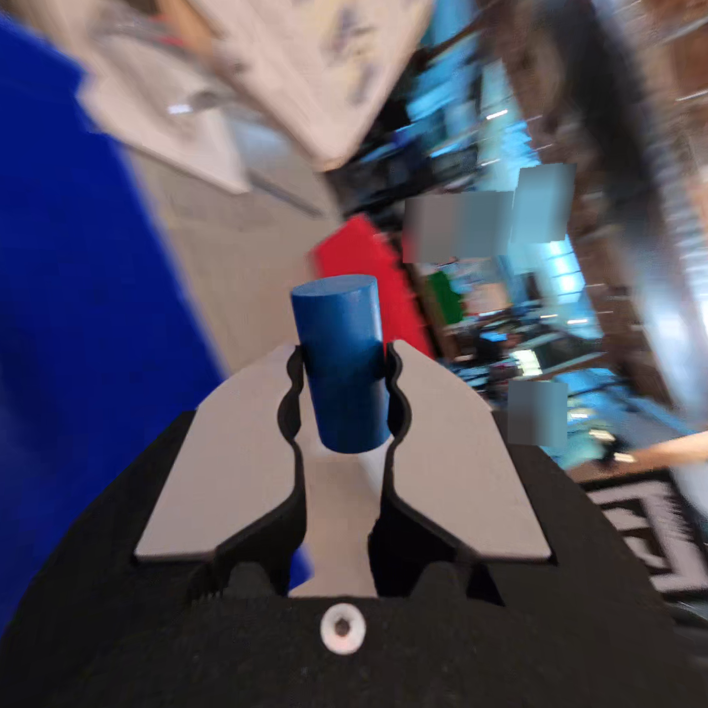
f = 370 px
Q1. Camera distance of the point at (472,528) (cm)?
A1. 6.4cm

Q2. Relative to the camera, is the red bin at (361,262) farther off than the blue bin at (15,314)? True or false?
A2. True

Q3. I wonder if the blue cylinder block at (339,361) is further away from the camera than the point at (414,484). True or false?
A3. True

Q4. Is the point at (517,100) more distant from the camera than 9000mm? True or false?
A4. False

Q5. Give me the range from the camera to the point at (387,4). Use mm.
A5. 413mm

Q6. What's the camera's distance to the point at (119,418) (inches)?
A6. 7.7in

